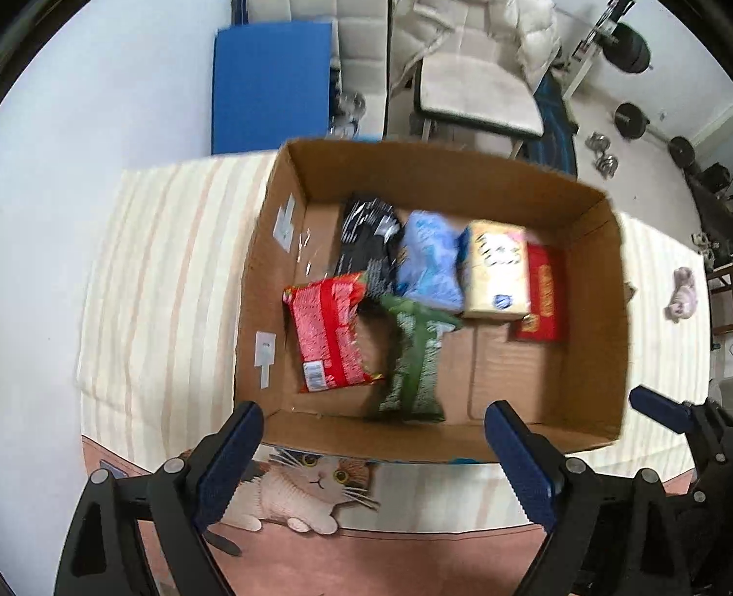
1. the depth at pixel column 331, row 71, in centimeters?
67.8 centimetres
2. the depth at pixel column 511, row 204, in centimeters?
29.4 centimetres
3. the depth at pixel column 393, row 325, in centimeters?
30.3 centimetres
